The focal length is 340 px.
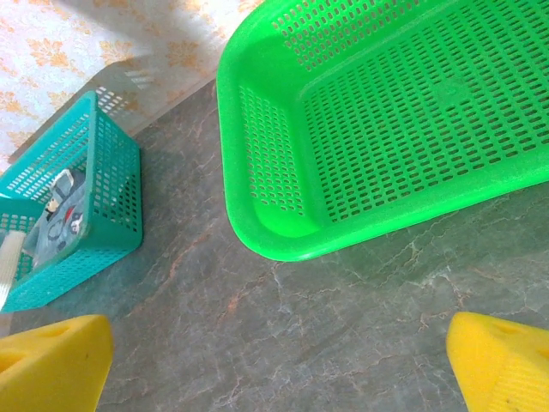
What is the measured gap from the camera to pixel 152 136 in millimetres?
562

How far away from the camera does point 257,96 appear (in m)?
0.355

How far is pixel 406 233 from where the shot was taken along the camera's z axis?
28.4 cm

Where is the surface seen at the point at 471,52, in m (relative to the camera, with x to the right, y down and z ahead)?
(0.171, -0.133, 0.294)

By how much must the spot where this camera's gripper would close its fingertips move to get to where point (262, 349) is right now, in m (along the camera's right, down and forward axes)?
(-0.015, 0.107, 0.231)

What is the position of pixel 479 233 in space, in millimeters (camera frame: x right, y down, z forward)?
(153, 23, 254)

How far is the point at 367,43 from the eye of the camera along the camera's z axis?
353 millimetres

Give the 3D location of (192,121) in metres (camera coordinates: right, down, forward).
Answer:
(-0.130, -0.124, 0.510)

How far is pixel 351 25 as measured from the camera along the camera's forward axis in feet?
1.119

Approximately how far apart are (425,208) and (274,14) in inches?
9.96

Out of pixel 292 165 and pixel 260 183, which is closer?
pixel 260 183

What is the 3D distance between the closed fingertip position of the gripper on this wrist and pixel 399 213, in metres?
0.126

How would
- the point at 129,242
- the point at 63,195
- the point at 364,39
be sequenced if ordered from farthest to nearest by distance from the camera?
the point at 63,195 → the point at 129,242 → the point at 364,39

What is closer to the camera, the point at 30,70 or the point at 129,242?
the point at 129,242

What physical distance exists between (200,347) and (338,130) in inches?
10.91

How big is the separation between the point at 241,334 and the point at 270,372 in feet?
0.161

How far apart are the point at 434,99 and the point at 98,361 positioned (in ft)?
1.029

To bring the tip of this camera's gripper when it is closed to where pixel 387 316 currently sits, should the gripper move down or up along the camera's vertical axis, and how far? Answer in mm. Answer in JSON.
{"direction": "down", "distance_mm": 57}

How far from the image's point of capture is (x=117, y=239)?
1.438 ft

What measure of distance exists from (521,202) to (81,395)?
0.932 feet

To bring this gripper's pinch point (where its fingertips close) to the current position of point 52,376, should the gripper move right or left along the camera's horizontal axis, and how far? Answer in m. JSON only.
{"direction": "left", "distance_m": 0.048}

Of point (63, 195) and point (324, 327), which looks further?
point (63, 195)

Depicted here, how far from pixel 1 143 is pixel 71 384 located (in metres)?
0.742

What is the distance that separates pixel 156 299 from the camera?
430 mm

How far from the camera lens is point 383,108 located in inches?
12.78

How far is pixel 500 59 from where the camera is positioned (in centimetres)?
27.8

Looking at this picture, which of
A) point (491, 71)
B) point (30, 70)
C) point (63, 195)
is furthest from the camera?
point (63, 195)
